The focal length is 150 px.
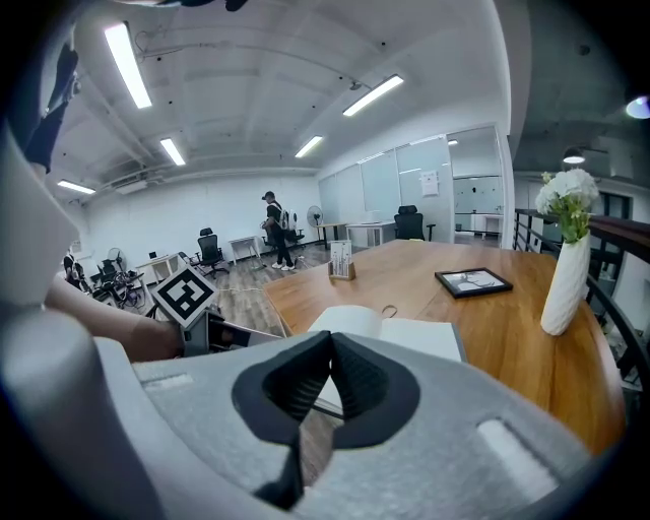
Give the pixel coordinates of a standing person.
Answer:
[275, 215]

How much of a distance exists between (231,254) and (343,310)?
16.826ft

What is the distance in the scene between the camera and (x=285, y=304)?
456 millimetres

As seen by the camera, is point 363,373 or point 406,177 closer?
point 363,373

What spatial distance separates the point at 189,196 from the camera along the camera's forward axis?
11.874ft

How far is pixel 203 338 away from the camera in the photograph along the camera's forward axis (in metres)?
0.13

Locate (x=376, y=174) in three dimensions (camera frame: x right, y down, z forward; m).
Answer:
(1.237, -2.126, 3.561)

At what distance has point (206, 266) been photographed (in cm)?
373.6

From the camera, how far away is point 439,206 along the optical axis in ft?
8.52

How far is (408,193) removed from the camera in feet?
9.96

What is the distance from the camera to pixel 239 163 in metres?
4.05

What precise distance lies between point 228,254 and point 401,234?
4.83 meters

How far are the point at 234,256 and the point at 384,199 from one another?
15.277ft

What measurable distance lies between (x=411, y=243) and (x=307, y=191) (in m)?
5.30

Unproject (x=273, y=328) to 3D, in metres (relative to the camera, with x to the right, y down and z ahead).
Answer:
(-0.576, 0.761, 1.500)

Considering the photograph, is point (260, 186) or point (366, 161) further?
point (260, 186)

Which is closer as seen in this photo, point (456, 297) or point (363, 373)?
point (363, 373)

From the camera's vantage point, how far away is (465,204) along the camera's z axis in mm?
2956
